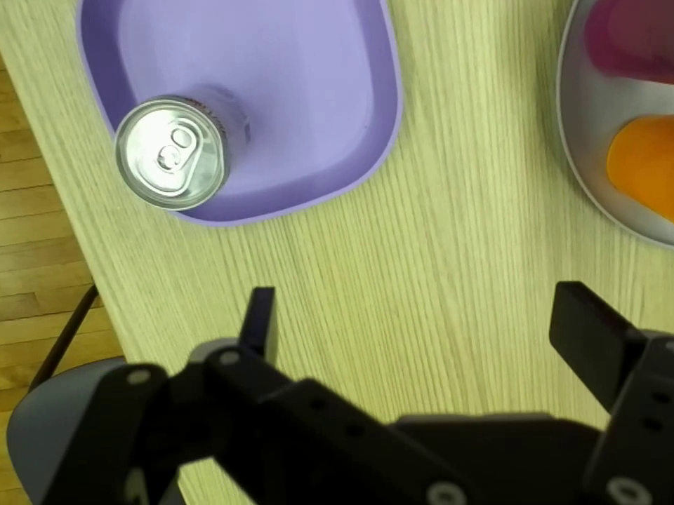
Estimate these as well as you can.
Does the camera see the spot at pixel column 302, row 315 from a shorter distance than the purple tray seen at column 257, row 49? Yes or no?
no
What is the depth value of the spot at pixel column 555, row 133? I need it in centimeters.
36.6 cm
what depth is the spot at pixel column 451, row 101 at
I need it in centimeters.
35.4 cm
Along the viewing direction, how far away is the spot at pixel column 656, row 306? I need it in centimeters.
41.6 cm
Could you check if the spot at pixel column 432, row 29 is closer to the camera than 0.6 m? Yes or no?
yes
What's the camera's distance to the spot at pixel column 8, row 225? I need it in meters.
1.127 m
